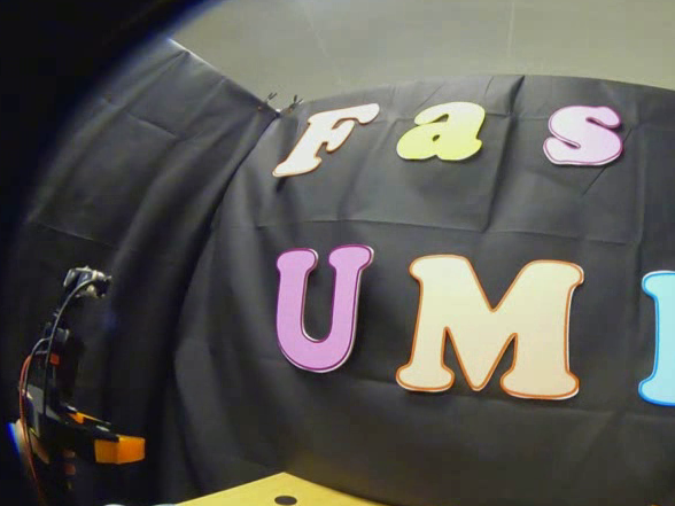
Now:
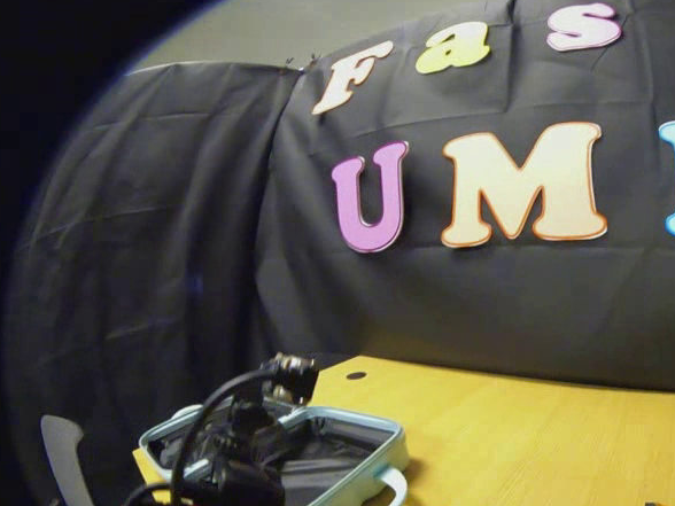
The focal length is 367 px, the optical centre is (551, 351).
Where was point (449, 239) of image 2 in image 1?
[404, 379]
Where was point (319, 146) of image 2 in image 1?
[270, 219]
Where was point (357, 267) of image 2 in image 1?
[291, 381]
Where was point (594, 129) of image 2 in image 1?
[576, 272]
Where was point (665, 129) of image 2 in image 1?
[648, 279]
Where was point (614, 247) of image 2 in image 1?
[584, 409]
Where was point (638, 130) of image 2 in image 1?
[622, 277]
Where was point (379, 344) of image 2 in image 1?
[305, 465]
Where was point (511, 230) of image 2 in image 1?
[476, 380]
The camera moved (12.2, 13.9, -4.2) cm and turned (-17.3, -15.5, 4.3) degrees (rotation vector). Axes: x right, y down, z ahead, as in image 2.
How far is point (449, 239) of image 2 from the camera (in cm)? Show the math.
Match in image 1: (404, 379)
Lens distortion: too large to triangulate
Depth by eye ~ 76.5 cm
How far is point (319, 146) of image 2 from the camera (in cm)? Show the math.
Match in image 1: (270, 219)
Lens distortion: too large to triangulate
Depth by eye ~ 76.3 cm
